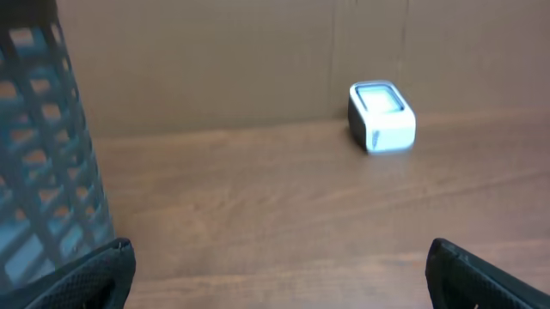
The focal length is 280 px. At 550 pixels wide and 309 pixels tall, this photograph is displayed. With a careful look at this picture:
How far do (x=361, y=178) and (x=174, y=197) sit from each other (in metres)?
0.285

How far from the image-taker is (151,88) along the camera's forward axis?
0.585m

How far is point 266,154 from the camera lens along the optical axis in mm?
511

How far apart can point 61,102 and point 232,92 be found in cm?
41.2

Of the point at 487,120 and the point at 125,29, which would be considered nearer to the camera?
the point at 125,29

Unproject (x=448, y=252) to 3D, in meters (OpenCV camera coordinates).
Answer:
(0.050, 0.028, 0.080)

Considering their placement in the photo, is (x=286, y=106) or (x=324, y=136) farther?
(x=286, y=106)

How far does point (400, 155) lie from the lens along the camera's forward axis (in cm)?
48.0

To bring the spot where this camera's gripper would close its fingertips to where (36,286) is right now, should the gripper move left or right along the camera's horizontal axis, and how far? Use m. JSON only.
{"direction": "left", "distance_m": 0.055}

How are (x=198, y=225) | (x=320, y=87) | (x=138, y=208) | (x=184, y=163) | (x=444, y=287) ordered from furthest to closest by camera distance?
1. (x=320, y=87)
2. (x=184, y=163)
3. (x=138, y=208)
4. (x=198, y=225)
5. (x=444, y=287)

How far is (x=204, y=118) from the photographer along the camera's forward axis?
623 mm

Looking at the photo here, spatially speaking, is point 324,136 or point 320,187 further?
point 324,136

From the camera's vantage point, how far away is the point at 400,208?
0.365 m

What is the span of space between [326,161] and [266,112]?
8.30 inches

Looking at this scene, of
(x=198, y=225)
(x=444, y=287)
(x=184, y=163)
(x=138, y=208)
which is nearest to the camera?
(x=444, y=287)

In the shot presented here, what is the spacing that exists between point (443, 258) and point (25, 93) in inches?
9.19

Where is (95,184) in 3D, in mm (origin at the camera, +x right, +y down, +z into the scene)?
(-160, 26, 246)

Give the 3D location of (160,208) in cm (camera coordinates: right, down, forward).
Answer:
(-16.4, 7.5, 39.5)

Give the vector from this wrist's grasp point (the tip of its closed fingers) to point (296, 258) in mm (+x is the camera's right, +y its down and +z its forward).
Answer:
(24, 80, 210)

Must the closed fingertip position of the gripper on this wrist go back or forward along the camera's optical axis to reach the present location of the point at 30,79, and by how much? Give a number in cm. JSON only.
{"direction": "forward", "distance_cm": 8.0}

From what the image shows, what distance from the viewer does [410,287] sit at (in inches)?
10.51

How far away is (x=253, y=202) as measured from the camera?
1.299 ft

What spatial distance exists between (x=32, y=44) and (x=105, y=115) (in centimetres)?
48.3

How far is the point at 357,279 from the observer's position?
0.279 meters

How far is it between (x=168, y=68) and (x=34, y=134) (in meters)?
0.427

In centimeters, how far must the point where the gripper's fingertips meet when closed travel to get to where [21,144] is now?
17.5

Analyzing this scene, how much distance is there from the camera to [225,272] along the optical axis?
0.969 ft
